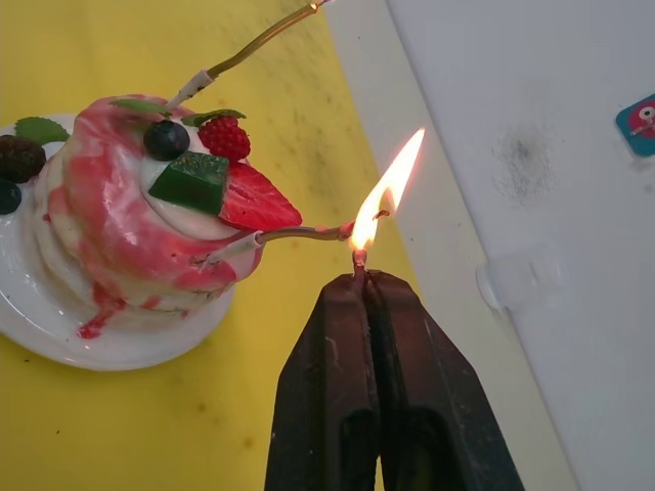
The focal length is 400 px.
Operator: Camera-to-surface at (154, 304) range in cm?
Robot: 14.4
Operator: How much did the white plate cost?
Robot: Can't tell from the photo.
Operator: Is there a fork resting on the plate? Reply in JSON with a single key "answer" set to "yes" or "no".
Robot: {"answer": "no"}
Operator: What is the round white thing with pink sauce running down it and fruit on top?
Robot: It looks like a small cake or dessert.
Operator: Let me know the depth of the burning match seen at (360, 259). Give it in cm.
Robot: 11.4
